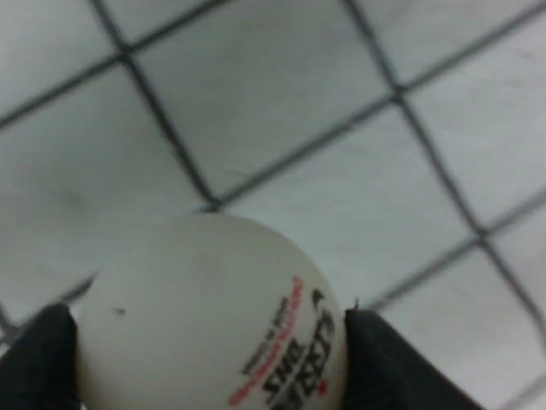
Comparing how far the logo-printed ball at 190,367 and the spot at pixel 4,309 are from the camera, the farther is the spot at pixel 4,309.
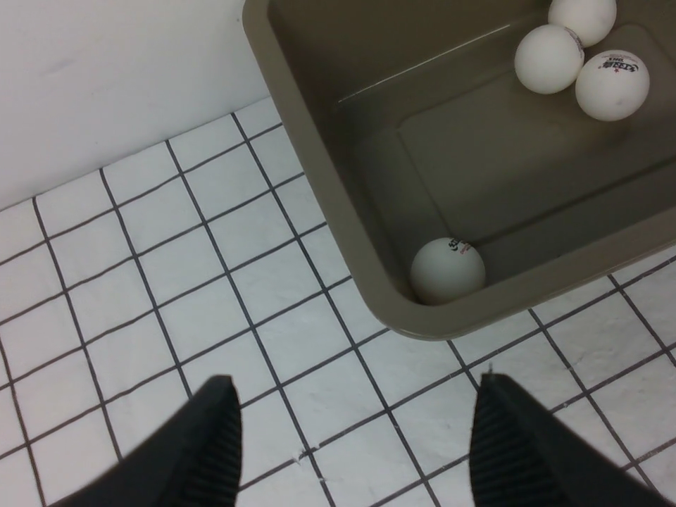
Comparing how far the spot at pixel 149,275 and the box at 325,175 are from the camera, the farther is the spot at pixel 149,275.
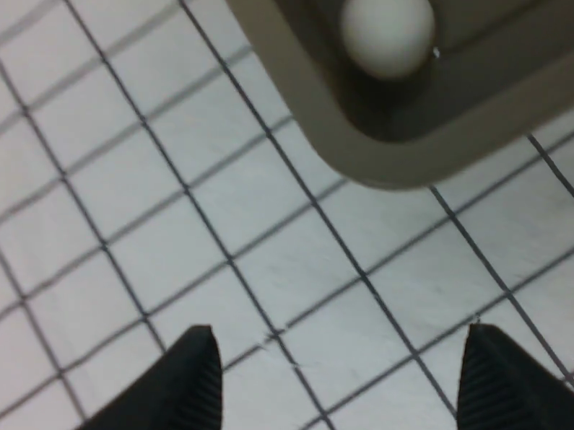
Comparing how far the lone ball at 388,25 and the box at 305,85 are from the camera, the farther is the lone ball.
